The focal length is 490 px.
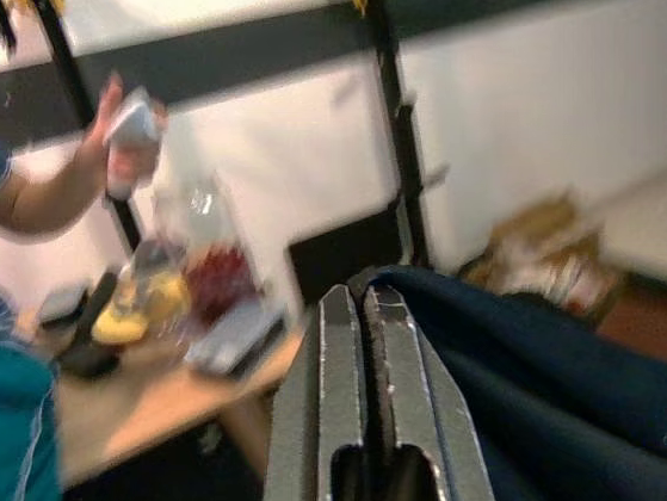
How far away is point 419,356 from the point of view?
3.05 inches

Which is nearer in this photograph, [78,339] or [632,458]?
[632,458]

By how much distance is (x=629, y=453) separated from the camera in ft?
0.30

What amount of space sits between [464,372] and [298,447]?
2.02 inches

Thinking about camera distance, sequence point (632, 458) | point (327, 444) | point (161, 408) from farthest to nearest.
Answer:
point (161, 408), point (632, 458), point (327, 444)

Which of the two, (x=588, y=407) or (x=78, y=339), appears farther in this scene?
(x=78, y=339)

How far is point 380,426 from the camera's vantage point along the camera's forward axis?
0.07 m

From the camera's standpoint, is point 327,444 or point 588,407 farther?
point 588,407

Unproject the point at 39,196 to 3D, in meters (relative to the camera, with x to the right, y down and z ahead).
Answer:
(-0.426, -0.079, 0.691)

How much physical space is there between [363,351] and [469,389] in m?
0.03

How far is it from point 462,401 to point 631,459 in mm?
43

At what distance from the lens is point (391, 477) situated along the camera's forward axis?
0.209ft

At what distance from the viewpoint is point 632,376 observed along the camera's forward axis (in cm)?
10.0

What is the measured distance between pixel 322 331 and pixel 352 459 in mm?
24

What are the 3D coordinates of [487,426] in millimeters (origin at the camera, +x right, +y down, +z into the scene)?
(32, 36, 102)

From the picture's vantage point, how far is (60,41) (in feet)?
2.92

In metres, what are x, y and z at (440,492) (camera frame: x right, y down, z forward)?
(0.013, 0.030, 0.061)

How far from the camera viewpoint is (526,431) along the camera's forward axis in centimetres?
9.8

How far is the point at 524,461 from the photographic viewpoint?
99mm

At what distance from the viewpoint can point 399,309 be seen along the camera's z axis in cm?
8.8

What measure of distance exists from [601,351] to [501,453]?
0.100ft

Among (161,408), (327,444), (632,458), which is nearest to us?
(327,444)
